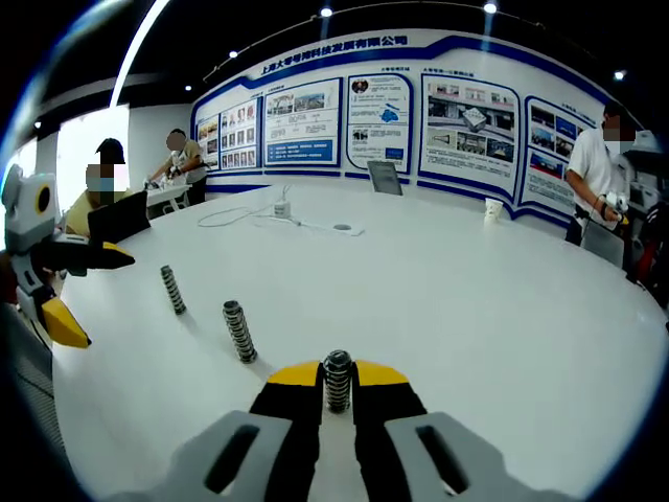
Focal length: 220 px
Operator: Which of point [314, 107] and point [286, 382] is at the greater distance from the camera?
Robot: Point [314, 107] is further away.
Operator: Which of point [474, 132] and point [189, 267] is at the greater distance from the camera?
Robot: Point [474, 132] is further away.
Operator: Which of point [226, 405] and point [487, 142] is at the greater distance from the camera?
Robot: Point [487, 142] is further away.
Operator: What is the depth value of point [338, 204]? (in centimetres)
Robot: Around 71.5 cm.
